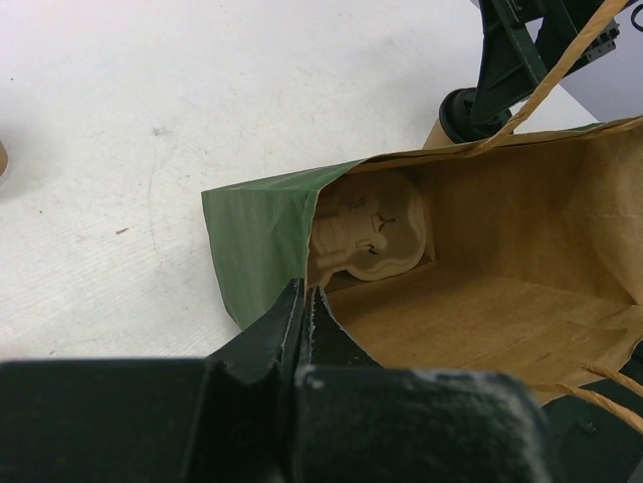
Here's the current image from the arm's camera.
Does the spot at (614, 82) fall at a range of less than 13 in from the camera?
No
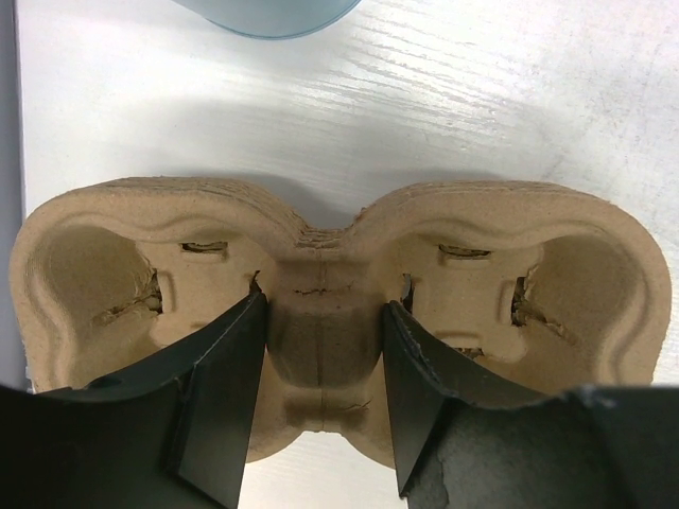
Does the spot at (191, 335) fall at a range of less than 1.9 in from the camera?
No
